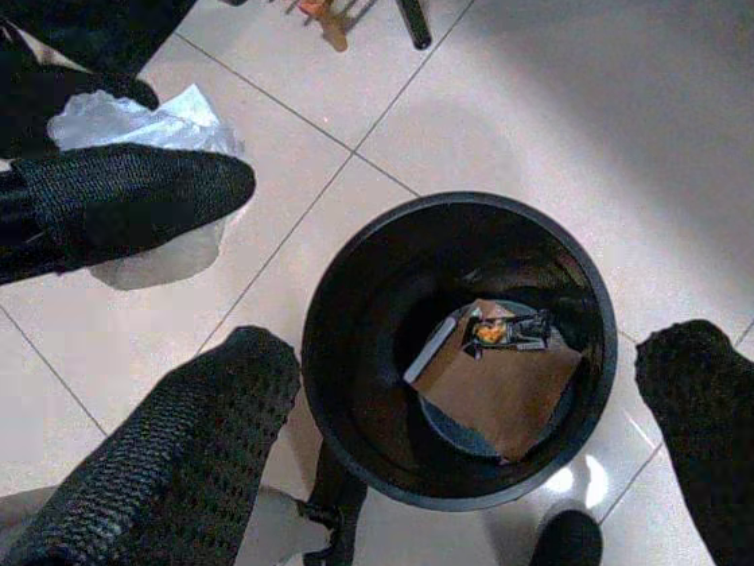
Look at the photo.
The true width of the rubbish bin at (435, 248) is 24.4 cm.
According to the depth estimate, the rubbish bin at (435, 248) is 52.2 cm from the camera.
